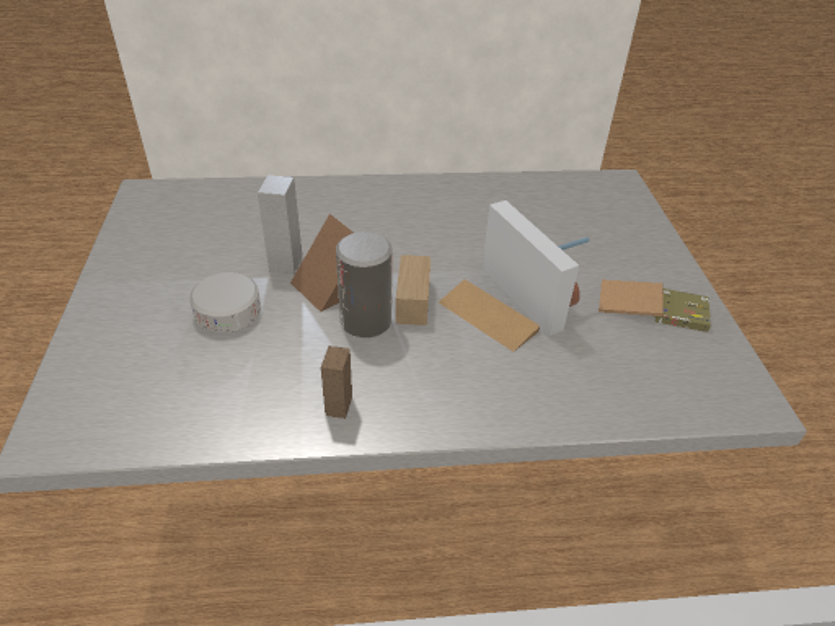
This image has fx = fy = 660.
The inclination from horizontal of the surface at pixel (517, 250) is 90°.
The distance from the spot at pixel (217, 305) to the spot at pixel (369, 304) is 0.19 metres.
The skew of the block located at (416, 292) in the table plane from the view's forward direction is 1°.
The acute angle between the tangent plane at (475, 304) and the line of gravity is 78°.
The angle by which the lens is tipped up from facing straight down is 48°.
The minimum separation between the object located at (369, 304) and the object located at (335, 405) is 0.09 metres.
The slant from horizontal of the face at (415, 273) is 0°.
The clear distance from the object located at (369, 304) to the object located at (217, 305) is 0.11 metres.
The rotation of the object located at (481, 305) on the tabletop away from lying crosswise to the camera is 45°.
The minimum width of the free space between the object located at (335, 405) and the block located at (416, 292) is 0.13 metres.
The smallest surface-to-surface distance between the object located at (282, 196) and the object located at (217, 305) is 0.05 metres.
